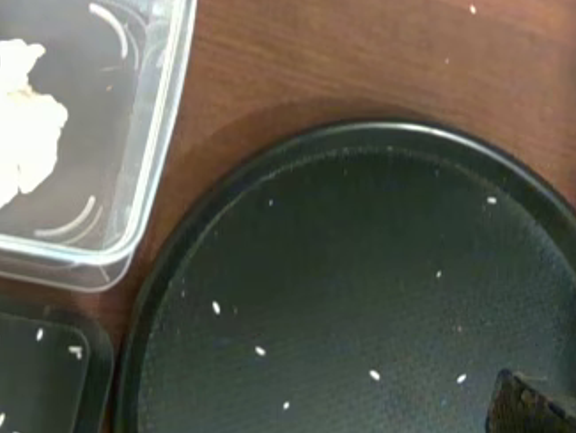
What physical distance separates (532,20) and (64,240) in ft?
1.322

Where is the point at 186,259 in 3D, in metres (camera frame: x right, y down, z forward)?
(-0.060, 0.026, 0.337)

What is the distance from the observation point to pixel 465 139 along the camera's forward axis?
40.8 centimetres

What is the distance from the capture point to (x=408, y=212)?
402mm

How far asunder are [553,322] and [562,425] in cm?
37.9

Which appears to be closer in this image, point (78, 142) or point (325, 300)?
point (78, 142)

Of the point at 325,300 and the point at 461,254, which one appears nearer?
the point at 325,300

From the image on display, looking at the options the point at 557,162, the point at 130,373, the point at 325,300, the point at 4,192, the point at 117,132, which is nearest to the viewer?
the point at 4,192

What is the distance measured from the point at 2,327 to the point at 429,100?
324 mm

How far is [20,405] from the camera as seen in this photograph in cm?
29.4

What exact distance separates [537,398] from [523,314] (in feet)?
1.172

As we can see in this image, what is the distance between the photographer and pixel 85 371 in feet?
1.013

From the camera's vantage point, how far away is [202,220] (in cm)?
34.1

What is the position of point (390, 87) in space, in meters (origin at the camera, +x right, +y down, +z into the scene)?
(0.072, -0.092, 0.422)

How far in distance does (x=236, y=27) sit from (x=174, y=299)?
0.187 m

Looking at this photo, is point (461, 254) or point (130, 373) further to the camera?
point (461, 254)

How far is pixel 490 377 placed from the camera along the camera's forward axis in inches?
15.85

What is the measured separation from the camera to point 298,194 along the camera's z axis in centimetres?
37.4

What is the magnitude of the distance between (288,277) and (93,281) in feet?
0.389

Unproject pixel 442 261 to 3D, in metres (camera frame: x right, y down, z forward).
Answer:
(0.102, 0.030, 0.405)

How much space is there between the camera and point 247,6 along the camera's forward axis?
0.392m

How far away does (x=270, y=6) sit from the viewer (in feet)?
1.306

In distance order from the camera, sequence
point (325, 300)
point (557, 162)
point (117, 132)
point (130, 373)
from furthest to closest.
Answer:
point (557, 162) > point (325, 300) > point (117, 132) > point (130, 373)
